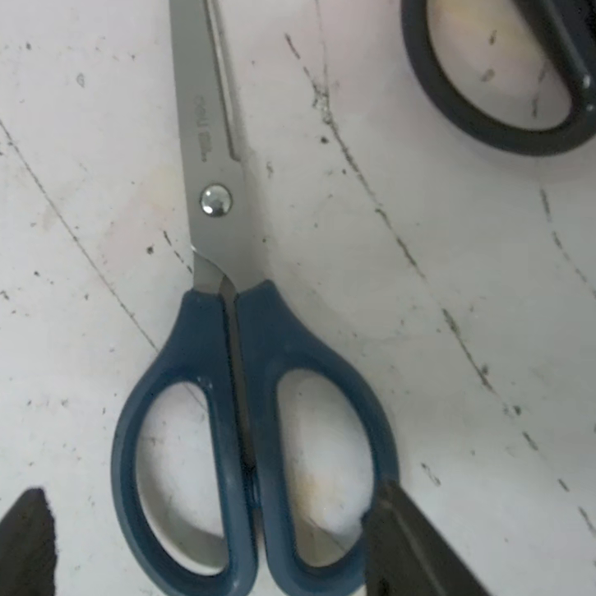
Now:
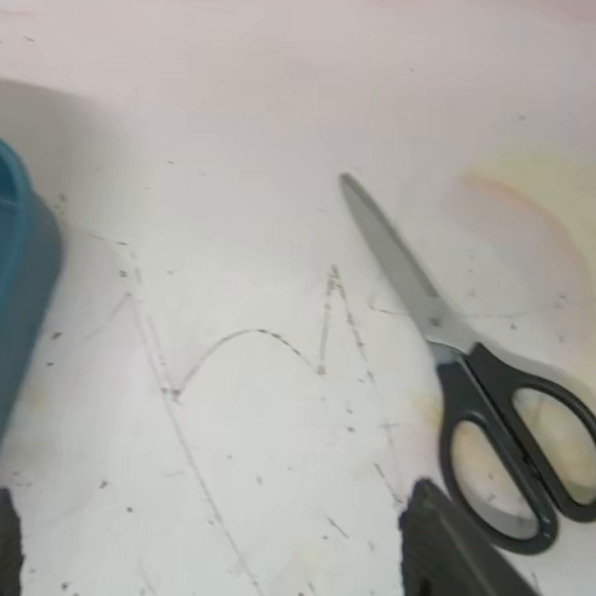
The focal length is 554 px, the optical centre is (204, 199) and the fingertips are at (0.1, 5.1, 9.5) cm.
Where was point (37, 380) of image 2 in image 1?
out of view
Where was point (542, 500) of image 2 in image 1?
[587, 62]
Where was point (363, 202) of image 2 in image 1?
out of view
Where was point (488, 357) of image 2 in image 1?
out of view
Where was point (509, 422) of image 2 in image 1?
out of view
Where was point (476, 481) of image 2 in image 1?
[466, 47]
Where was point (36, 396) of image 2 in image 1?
out of view
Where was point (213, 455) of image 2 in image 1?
out of view
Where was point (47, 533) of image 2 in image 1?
out of view
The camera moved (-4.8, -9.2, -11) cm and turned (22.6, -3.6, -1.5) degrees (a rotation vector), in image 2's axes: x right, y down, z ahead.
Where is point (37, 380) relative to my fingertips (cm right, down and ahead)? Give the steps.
In image 1: out of view, so can't triangulate
Depth by eye: about 29.0 cm
Right of the camera: about -8.8 cm
Down from the camera: about 8.8 cm
Offset = (right, down, depth) - fingertips = (-8.8, 8.8, 29.0) - (0.1, 5.1, 9.5) = (-8.9, 3.7, 19.5) cm
If I closed now, would that point be between the fingertips? no
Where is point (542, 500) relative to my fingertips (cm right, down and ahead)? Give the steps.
In image 1: (587, 62)
Lens distortion: small, but non-square pixels can throw off triangulation
Depth by eye: about 22.2 cm
Right of the camera: about 13.6 cm
Down from the camera: about 11.3 cm
Offset = (right, down, depth) - fingertips = (13.6, 11.3, 22.2) - (0.1, 5.1, 9.5) = (13.5, 6.2, 12.7) cm
If I closed now, would that point be between the fingertips? no
